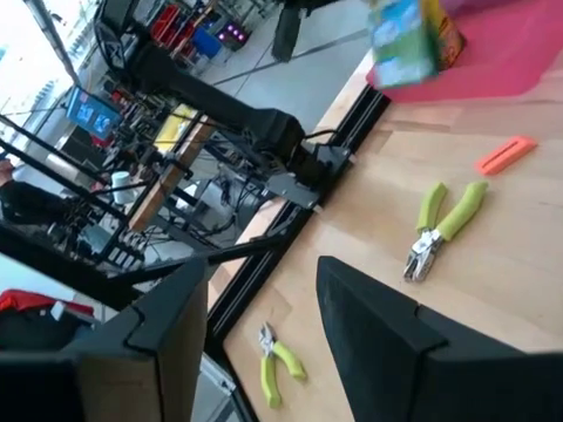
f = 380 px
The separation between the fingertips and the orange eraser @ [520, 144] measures 440 millimeters.
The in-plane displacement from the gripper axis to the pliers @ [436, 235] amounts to 222 millimeters right and 123 millimeters down.
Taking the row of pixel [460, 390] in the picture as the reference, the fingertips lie above it.
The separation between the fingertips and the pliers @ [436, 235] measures 388 millimeters.
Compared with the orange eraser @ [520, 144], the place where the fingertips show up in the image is lower.
